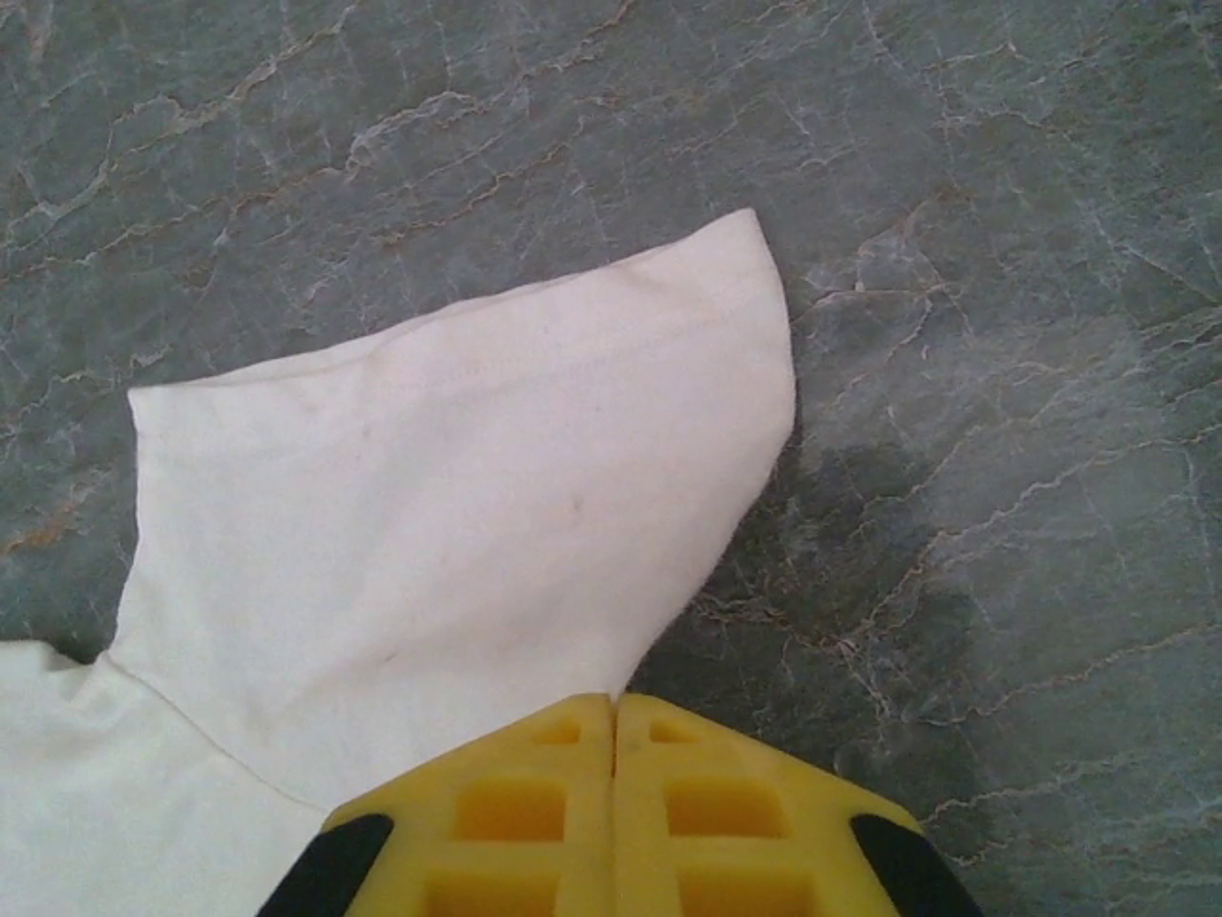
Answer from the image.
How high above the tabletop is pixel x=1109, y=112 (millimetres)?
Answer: Measured up from the tabletop, pixel x=1109, y=112 is at 0mm.
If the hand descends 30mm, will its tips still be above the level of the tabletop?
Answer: yes
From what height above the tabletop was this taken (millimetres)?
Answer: The camera is 170mm above the tabletop.
